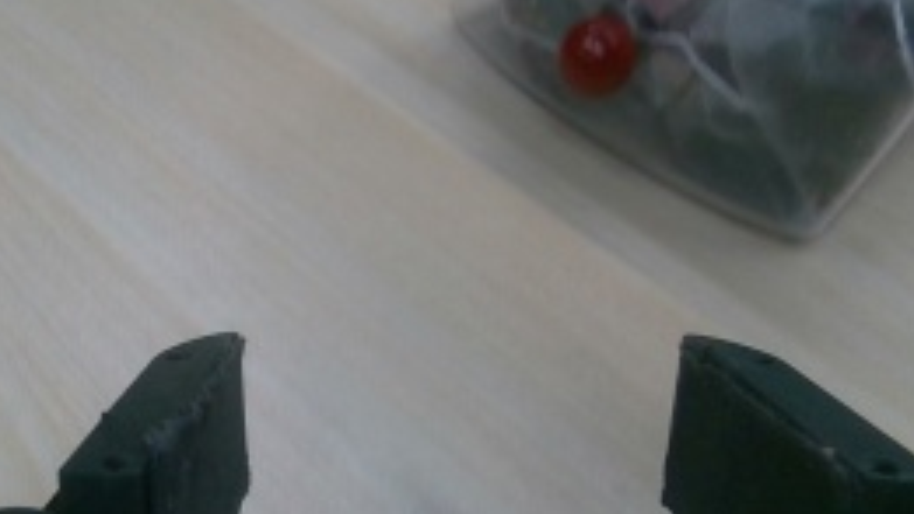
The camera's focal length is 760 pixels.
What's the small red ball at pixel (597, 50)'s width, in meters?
0.016 m.
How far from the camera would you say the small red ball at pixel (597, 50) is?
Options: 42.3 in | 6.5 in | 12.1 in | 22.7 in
6.5 in
